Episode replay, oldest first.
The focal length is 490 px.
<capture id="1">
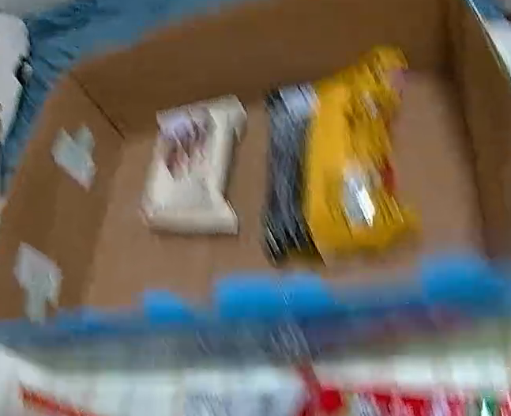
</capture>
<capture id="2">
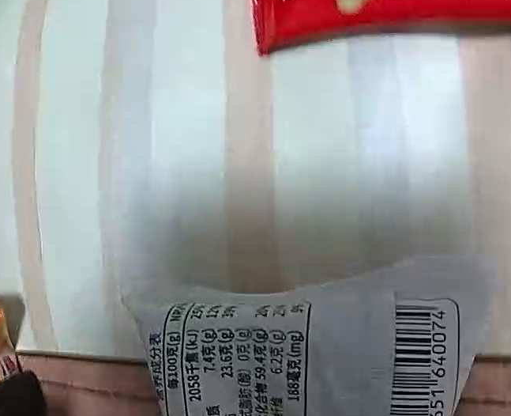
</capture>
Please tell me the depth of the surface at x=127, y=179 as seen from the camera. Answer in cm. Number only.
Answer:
12.6
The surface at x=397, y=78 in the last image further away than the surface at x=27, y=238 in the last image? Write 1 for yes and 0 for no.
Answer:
0
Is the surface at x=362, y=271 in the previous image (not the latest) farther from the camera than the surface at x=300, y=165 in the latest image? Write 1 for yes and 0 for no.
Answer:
1
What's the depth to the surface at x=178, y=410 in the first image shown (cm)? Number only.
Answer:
31.4
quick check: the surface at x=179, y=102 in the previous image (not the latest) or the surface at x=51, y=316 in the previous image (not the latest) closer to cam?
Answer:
surface at x=51, y=316 in the previous image (not the latest)
